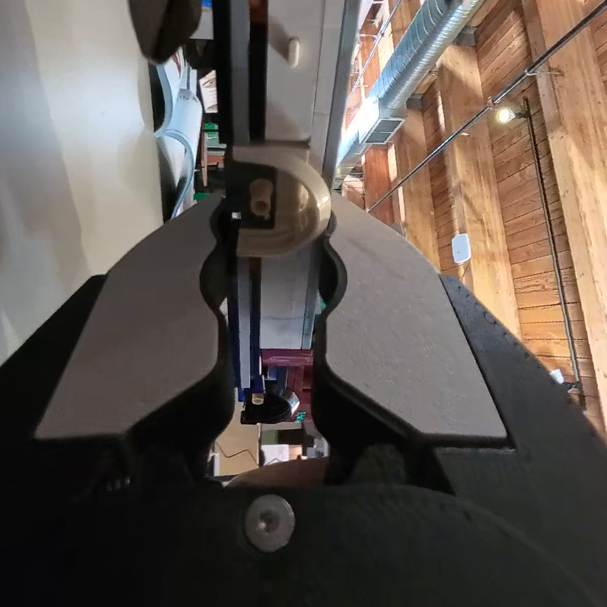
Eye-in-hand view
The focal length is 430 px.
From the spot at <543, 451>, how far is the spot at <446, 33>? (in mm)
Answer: Approx. 4049 mm.
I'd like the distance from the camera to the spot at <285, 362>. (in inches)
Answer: Approx. 5.8 in.
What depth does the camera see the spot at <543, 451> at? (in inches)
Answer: Approx. 2.7 in.
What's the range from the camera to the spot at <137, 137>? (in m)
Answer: Approx. 0.286 m.
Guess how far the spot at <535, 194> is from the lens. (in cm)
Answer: Approx. 354.2 cm.
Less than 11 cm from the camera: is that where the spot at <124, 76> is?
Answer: Nope.
